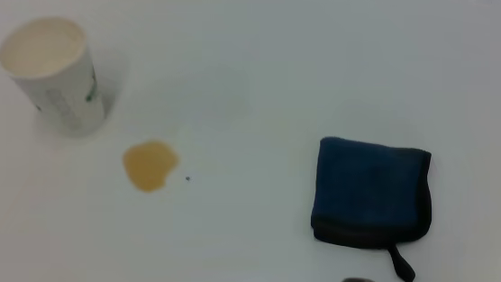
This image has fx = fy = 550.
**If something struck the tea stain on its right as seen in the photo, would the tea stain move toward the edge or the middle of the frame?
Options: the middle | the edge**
the edge

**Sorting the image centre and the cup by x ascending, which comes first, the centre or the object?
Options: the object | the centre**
the object

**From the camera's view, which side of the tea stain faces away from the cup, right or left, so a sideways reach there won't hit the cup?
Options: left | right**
right

